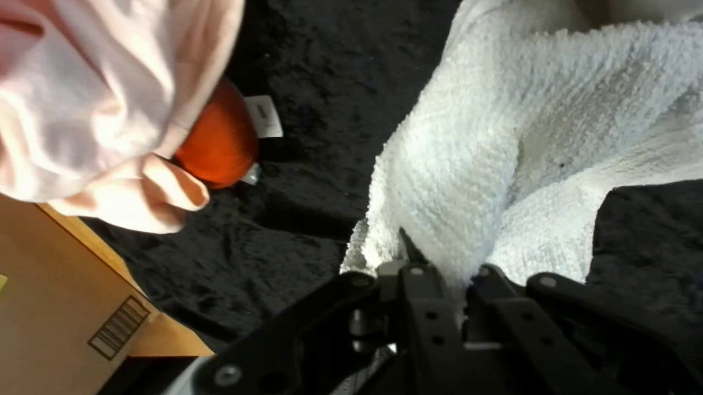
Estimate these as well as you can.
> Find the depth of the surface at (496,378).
8.6cm
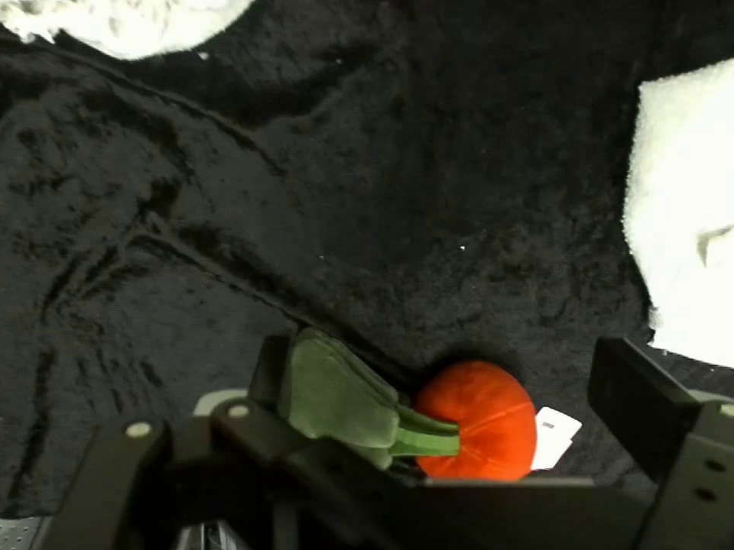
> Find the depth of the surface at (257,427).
10.9cm
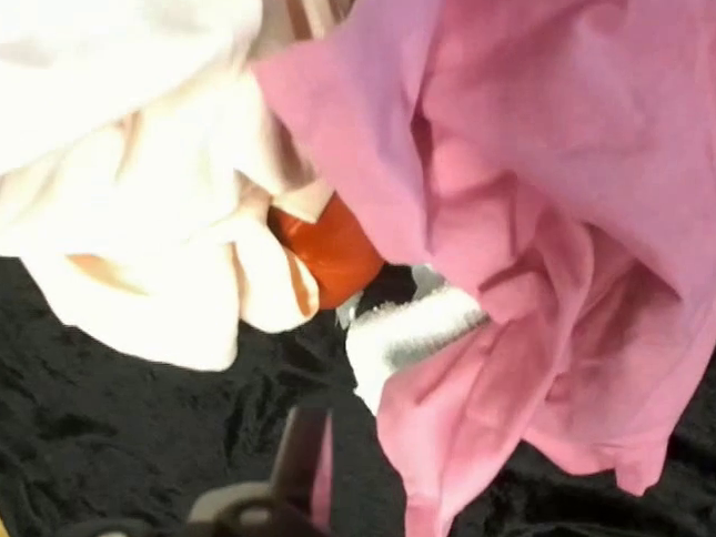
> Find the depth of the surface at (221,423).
49.2cm
